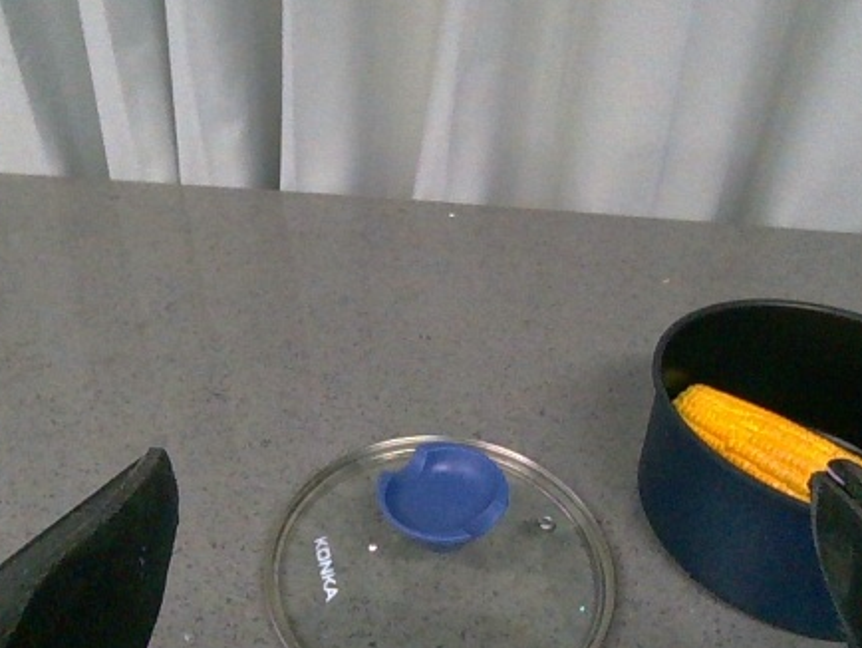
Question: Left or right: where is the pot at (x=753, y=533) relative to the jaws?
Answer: Right!

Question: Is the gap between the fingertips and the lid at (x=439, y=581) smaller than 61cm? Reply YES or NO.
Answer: YES

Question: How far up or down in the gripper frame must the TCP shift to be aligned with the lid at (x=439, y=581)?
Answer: Move 9in down.

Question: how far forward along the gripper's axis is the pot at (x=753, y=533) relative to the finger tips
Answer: 7in or so.

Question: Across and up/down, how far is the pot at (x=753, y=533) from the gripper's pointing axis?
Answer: The gripper should go 5in right and 7in down.

